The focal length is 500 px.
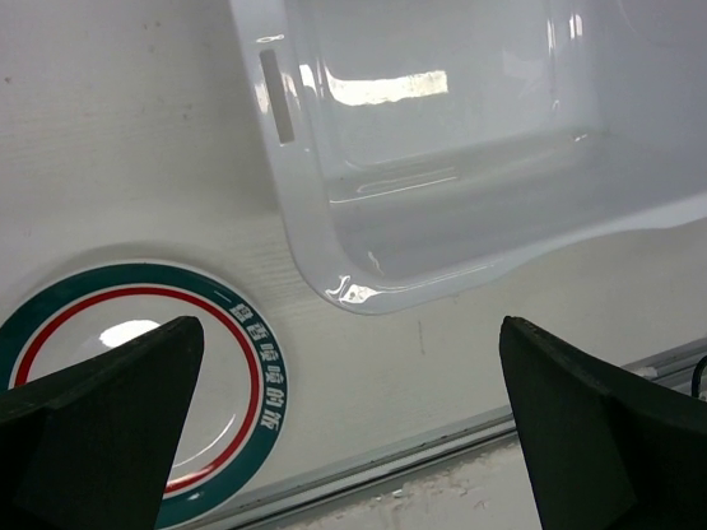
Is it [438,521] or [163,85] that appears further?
[438,521]

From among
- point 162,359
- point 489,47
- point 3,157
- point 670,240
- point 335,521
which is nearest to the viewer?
point 162,359

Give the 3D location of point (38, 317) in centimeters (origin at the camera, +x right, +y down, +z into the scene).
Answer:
(-19.8, 3.3, 31.7)

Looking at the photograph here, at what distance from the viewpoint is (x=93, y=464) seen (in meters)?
0.09

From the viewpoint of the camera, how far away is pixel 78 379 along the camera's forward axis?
9.5 centimetres

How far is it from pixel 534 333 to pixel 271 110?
142mm

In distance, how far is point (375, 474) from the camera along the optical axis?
0.42 meters

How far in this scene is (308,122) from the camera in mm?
215

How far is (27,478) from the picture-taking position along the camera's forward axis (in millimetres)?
75

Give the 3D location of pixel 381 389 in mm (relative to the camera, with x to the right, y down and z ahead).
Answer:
(23, 102, 409)

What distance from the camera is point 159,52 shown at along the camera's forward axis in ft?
1.04

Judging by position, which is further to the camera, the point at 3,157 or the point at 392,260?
the point at 3,157

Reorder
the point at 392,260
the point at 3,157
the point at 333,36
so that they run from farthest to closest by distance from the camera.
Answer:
the point at 333,36 → the point at 3,157 → the point at 392,260

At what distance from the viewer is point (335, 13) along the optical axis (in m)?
0.34

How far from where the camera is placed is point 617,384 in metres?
0.09

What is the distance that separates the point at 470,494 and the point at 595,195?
0.954 ft

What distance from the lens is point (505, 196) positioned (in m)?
0.38

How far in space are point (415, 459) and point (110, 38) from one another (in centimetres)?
39.0

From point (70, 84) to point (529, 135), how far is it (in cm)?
33.1

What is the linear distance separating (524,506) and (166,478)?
444 millimetres

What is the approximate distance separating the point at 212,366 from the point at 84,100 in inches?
7.58

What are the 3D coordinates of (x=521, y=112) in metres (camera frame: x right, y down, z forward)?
(0.136, -0.123, 0.398)
